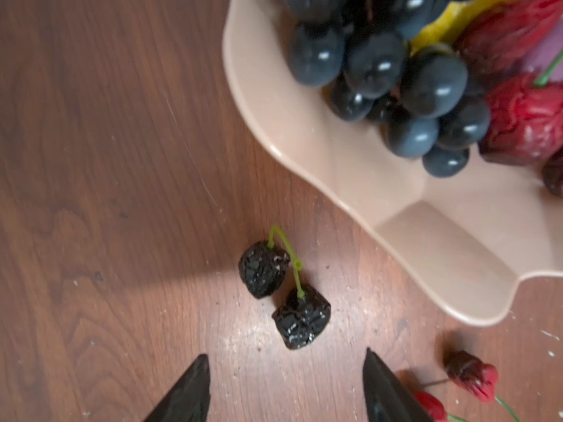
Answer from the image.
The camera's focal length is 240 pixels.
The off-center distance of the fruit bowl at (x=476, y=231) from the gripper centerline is 9 cm to the right.
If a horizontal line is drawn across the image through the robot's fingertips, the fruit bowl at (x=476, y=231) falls above it.
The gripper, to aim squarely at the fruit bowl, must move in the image up.
